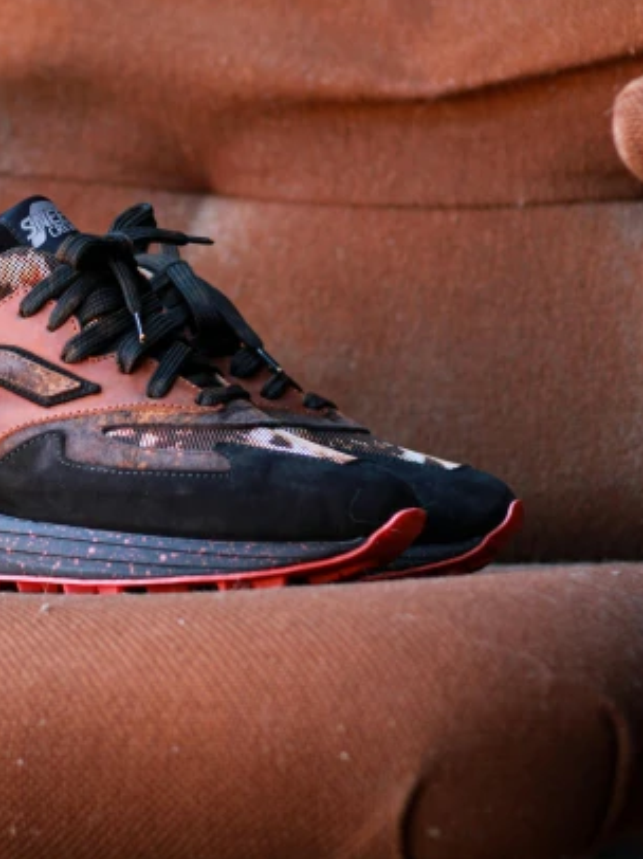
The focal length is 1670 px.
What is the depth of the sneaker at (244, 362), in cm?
79.1
